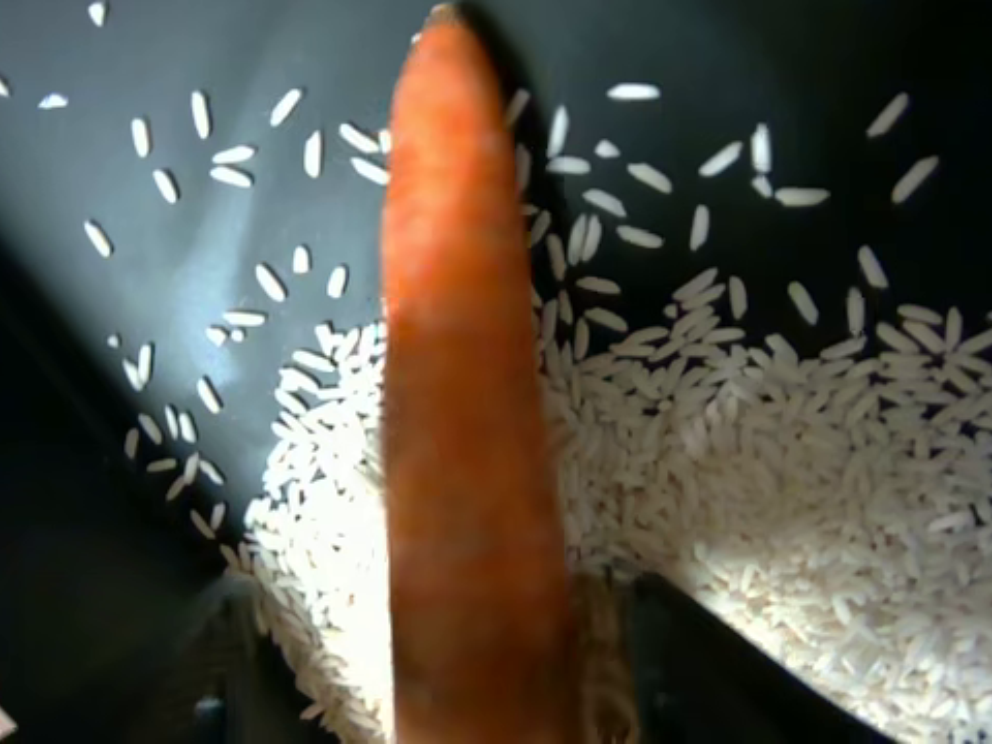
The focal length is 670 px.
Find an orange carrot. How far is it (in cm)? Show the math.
Pixel: (470, 393)
Edges: (386, 383), (536, 375)
Size in pixels = √((536 − 386)² + (383 − 375)²) = 150 px
Real size ≈ 2.0 cm
Depth = focal length × real size ÷ size in pixels = 670 × 2.0 ÷ 150 = 8.9 cm
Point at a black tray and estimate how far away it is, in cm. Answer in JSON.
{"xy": [21, 414], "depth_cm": 11.6}
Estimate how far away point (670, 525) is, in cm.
11.5
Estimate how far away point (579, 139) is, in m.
0.096
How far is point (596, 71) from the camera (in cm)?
9.3
